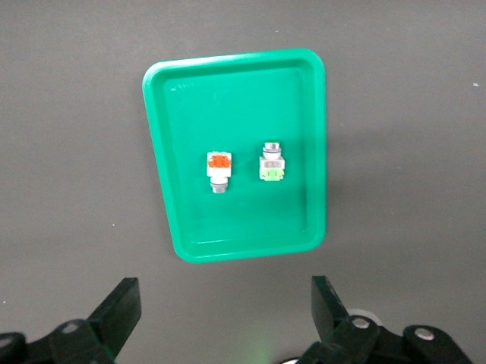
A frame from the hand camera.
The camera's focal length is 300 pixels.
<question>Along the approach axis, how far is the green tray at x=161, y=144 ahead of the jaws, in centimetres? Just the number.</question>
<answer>29.3</answer>
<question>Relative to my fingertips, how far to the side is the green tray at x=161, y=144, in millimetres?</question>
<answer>left 118</answer>
